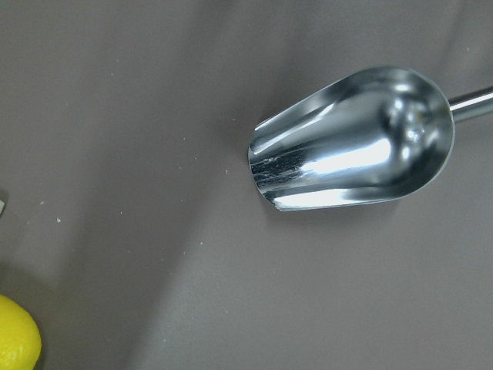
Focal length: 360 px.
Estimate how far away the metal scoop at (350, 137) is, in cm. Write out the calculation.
Real size ≈ 15.1 cm
Edge pixels: (250, 147), (454, 127)
Apparent size = √((454 - 250)² + (147 - 127)²) = 205 px
Depth = focal length × real size / apparent size = 360 × 15.1 / 205 = 26.5 cm
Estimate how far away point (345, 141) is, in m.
0.273
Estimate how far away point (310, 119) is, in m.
0.273
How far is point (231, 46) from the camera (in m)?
0.292
